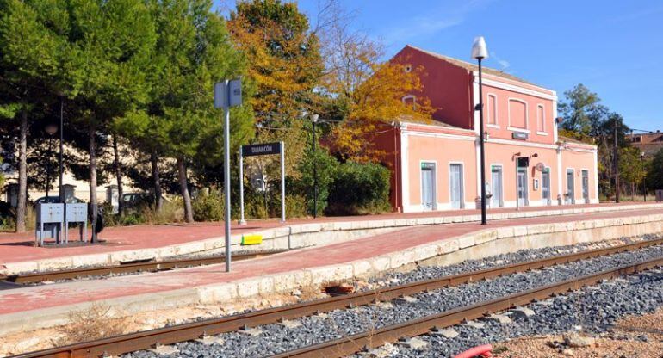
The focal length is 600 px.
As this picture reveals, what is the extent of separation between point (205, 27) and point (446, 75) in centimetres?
1772

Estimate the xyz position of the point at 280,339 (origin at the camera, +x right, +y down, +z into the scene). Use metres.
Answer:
(-0.57, 1.78, 6.61)

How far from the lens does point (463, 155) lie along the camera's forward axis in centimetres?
3384

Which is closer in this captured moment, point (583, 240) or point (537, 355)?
point (537, 355)

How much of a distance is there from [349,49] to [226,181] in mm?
24357

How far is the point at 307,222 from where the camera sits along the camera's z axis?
21.7 meters

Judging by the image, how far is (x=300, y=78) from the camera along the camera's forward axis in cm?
3012

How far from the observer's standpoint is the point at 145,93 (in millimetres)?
20062

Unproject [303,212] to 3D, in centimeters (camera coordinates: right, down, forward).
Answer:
(-124, 147, 2633)

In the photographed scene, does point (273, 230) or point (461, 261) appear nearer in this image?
point (461, 261)

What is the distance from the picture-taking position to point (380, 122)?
3134 centimetres

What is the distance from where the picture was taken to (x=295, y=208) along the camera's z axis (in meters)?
26.0

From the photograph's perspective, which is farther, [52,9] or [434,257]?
[52,9]

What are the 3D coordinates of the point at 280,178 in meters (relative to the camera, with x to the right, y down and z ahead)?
(-2.23, -0.02, 25.97)

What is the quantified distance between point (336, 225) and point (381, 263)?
7770 millimetres

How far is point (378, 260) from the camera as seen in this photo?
447 inches

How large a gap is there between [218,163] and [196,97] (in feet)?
10.8

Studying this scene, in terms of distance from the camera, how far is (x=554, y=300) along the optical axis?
29.0 ft

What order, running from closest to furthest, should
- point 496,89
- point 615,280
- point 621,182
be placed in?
1. point 615,280
2. point 496,89
3. point 621,182

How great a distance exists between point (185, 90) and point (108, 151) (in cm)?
639

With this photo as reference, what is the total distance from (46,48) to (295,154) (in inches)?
445

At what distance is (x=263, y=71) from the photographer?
1150 inches

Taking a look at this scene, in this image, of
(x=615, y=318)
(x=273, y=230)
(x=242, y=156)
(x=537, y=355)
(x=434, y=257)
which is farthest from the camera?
(x=242, y=156)
